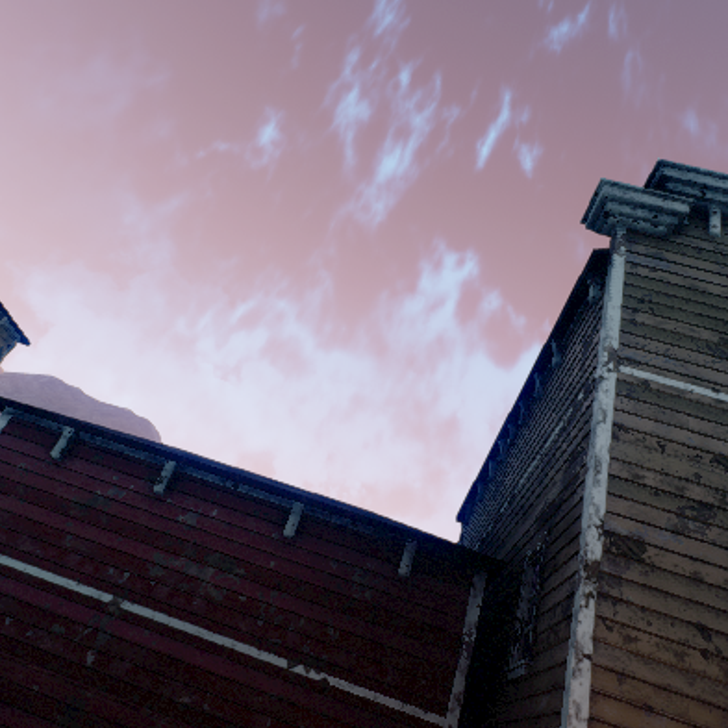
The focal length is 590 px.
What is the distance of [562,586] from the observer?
6.62m

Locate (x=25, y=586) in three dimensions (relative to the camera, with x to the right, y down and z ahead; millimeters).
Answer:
(-4718, 3081, 8487)

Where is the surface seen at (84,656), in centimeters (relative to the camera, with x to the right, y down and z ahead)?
(-367, 384, 805)

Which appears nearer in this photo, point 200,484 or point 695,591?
point 695,591

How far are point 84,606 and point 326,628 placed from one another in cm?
335

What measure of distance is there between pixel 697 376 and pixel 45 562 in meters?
9.17

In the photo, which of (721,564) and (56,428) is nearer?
(721,564)

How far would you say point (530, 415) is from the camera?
11628 millimetres

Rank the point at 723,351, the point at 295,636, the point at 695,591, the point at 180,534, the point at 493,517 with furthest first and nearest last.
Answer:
the point at 493,517 → the point at 180,534 → the point at 295,636 → the point at 723,351 → the point at 695,591

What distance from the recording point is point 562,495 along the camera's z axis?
7.65 m

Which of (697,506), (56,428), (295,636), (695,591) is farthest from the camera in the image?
(56,428)

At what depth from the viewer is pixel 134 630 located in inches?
324

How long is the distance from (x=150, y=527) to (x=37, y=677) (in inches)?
86.5

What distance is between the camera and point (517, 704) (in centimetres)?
711

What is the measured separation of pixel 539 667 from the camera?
21.6 ft

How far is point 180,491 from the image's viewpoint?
30.5 feet

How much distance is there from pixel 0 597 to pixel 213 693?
328 centimetres

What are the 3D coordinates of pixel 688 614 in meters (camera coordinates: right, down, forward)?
(3.14, 2.41, 5.83)

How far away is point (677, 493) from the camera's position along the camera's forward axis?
6472mm

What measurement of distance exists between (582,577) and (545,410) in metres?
4.66

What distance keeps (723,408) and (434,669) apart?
4.99 metres

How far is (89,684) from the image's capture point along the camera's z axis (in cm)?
789

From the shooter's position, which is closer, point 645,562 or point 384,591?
point 645,562
